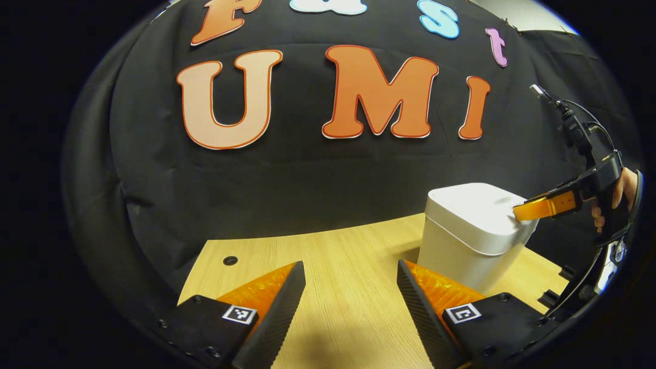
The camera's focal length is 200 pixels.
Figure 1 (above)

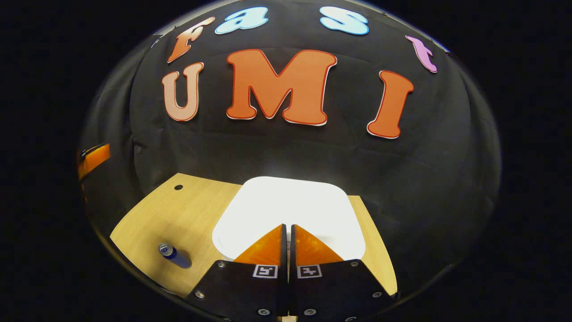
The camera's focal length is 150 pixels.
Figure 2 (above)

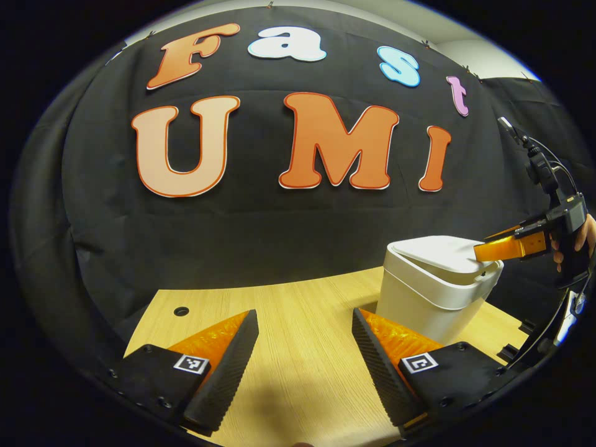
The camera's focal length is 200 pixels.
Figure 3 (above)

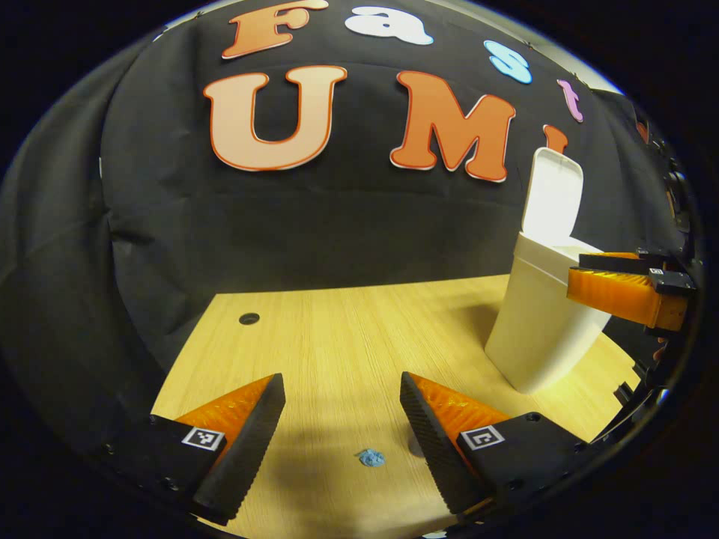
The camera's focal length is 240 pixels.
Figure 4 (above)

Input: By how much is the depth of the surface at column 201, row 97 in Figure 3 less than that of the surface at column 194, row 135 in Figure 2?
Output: 184 millimetres
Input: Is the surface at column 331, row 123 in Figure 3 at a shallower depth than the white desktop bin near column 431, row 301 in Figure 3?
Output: no
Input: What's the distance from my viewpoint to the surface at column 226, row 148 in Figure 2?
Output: 572 millimetres
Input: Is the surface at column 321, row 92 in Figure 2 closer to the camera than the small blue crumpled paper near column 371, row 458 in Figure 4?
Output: no
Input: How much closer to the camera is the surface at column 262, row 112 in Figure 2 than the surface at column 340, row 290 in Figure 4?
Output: 209 millimetres
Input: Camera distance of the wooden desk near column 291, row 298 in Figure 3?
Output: 609 millimetres
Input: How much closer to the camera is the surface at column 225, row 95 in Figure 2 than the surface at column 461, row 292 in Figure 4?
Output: 254 millimetres
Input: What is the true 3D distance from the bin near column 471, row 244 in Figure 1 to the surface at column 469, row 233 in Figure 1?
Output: 21 millimetres
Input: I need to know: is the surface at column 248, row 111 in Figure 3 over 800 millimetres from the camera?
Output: no
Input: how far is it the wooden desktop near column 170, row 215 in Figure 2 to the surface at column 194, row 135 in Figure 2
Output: 433 millimetres
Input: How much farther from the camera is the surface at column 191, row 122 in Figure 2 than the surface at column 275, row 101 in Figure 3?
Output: 88 millimetres
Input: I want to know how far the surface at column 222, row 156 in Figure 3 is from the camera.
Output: 447 millimetres
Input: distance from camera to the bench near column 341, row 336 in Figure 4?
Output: 501 millimetres
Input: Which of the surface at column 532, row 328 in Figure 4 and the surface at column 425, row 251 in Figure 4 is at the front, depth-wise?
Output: the surface at column 532, row 328 in Figure 4
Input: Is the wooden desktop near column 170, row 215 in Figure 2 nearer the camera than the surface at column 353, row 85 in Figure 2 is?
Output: no
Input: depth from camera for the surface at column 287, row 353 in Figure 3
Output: 393 millimetres
